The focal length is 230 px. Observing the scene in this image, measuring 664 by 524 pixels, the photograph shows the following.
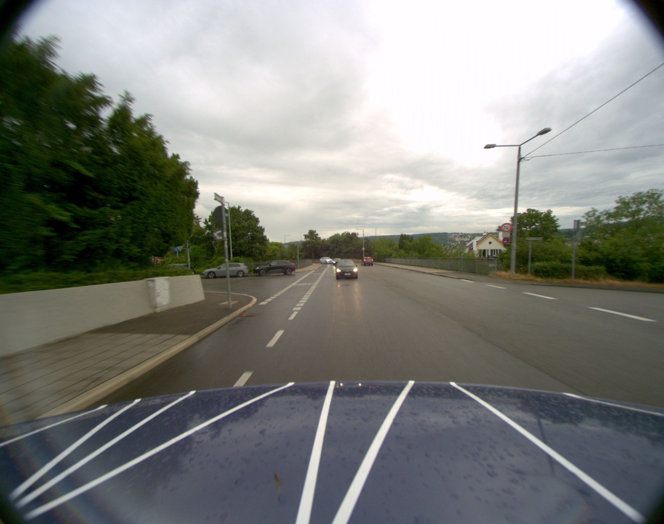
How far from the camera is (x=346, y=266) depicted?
1879 centimetres

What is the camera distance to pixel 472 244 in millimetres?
55883

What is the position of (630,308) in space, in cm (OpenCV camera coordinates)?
(952, 141, 747)

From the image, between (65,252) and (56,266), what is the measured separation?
0.38m

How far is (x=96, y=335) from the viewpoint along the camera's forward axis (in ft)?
16.8

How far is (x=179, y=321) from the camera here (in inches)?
250

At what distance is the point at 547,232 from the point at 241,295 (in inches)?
1601

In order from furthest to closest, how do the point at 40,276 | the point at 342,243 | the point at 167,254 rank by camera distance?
the point at 342,243 → the point at 167,254 → the point at 40,276

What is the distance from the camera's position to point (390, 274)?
68.7 feet

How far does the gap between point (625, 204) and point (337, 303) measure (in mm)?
41493

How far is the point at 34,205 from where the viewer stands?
4.33m

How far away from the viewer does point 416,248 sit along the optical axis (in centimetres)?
5171

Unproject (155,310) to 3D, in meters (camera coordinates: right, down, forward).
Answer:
(-5.10, 1.32, 6.69)

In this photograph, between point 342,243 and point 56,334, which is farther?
point 342,243

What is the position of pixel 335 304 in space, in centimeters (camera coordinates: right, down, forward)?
(9, 153, 904)

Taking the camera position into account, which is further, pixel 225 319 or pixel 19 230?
pixel 225 319

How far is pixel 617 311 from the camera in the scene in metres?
6.95

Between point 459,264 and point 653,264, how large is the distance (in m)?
10.1

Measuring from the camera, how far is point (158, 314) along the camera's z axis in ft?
22.2

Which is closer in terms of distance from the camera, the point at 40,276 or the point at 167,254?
the point at 40,276

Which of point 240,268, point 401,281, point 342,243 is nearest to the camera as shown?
point 401,281

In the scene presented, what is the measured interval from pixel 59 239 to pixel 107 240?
89 centimetres

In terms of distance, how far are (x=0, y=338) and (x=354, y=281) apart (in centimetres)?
1472
